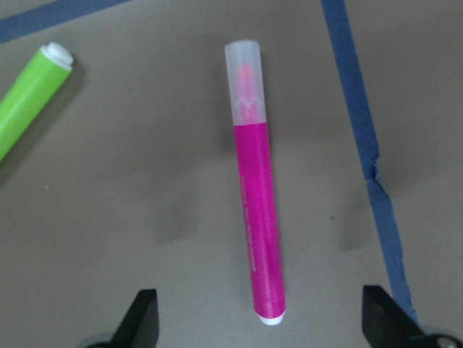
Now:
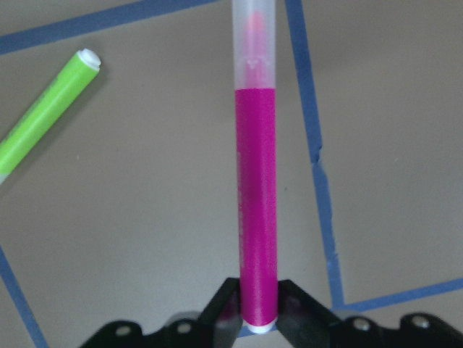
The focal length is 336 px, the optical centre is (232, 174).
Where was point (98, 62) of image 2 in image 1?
[69, 59]
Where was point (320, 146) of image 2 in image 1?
[377, 155]
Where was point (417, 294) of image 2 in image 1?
out of view
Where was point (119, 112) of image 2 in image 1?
[100, 125]
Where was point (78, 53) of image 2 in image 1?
[42, 48]
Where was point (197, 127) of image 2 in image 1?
[204, 139]
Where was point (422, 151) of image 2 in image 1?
out of view
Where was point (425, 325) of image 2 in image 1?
on the gripper
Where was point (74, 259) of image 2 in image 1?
[47, 333]
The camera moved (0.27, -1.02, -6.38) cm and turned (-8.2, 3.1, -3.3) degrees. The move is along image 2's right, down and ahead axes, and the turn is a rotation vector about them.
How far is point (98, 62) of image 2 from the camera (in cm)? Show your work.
Match in image 1: (69, 59)
Lens distortion: small
Without the rotation = (69, 59) rotated by (8.2, -3.1, 3.3) degrees = (43, -13)
Parallax in y = -13 - 62 = -75 px
Pixels from centre = -13 - 174 = -187 px
Depth = (focal length * move down - pixels from centre * move ahead) / parallax = (336 * (-1.02) - (-187) * (-6.38)) / (-75) = (-342.72 - 1193.06) / (-75) = -1535.78 / (-75) = 20.5 cm
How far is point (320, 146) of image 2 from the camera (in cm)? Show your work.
Match in image 1: (377, 155)
Lens distortion: small
Without the rotation = (377, 155) rotated by (8.2, -3.1, 3.3) degrees = (360, 115)
Parallax in x = 360 - 320 = 40 px
Pixels from centre = 360 - 232 = 128 px
Depth = (focal length * move right - pixels from centre * move ahead) / parallax = (336 * 0.27 - 128 * (-6.38)) / 40 = (90.72 - (-816.64)) / 40 = 907.36 / 40 = 22.7 cm
